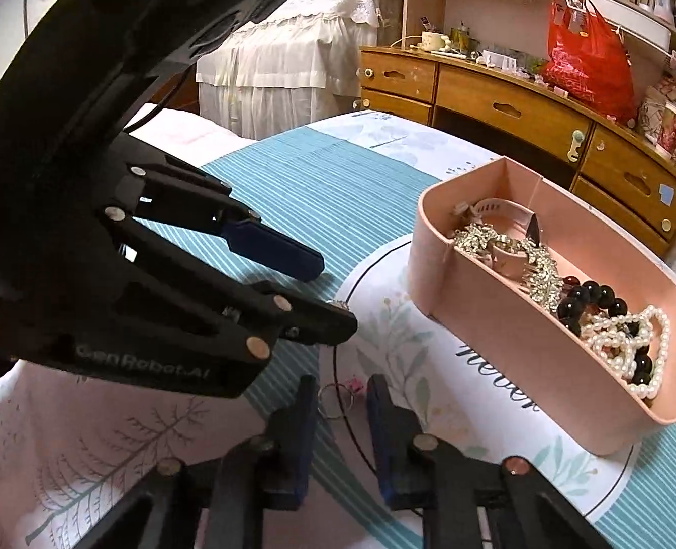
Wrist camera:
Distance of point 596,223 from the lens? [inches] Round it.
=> 6 in or so.
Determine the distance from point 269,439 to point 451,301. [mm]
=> Straight line: 101 mm.
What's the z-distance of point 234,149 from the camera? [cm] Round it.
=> About 64 cm.
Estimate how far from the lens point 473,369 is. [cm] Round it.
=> Estimated at 13 cm.
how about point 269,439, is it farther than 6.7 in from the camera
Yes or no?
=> no
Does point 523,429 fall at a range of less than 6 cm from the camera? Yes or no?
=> no
